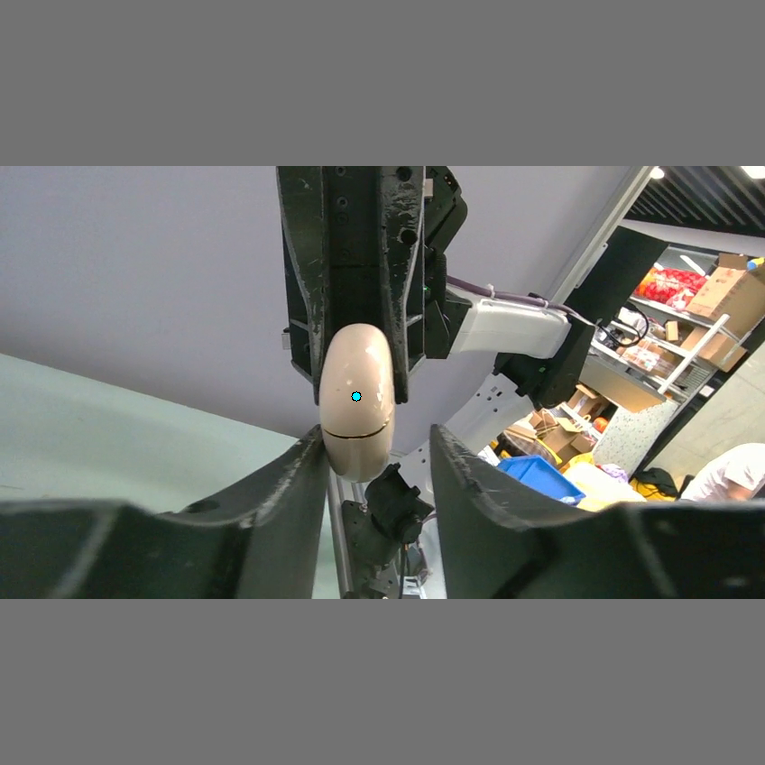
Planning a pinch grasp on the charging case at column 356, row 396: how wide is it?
0.024 m
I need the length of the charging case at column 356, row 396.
0.051 m
